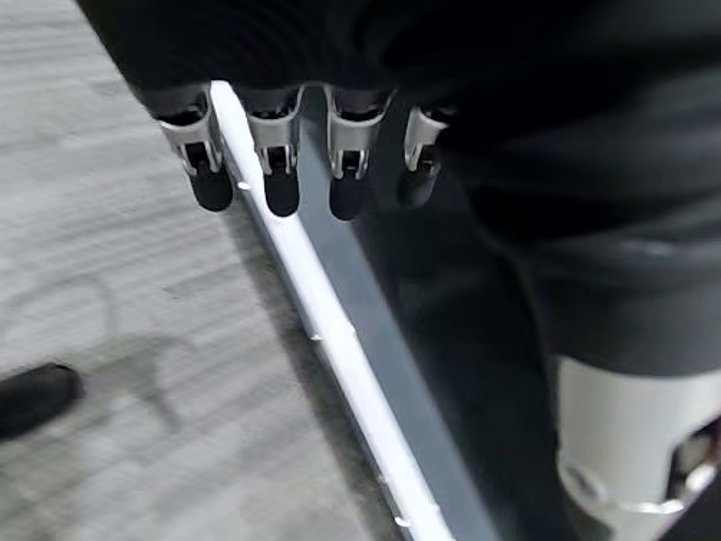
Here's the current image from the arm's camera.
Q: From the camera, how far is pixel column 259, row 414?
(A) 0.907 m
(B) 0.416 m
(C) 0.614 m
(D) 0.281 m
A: C
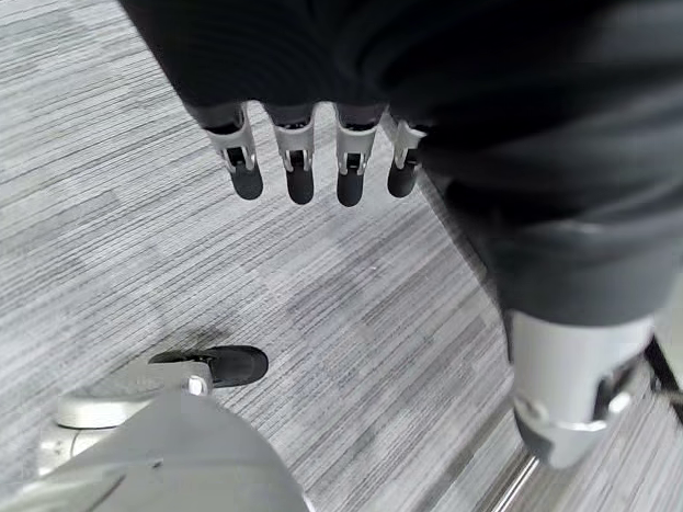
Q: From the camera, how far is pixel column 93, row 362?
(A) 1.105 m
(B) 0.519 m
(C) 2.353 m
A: B
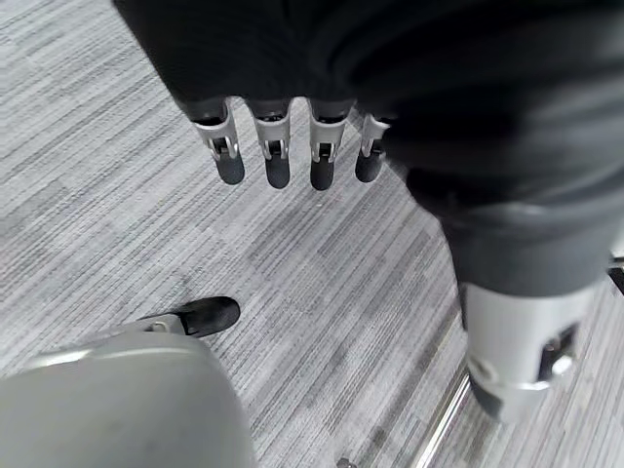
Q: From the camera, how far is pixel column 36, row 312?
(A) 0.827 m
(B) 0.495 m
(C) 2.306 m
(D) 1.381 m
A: B
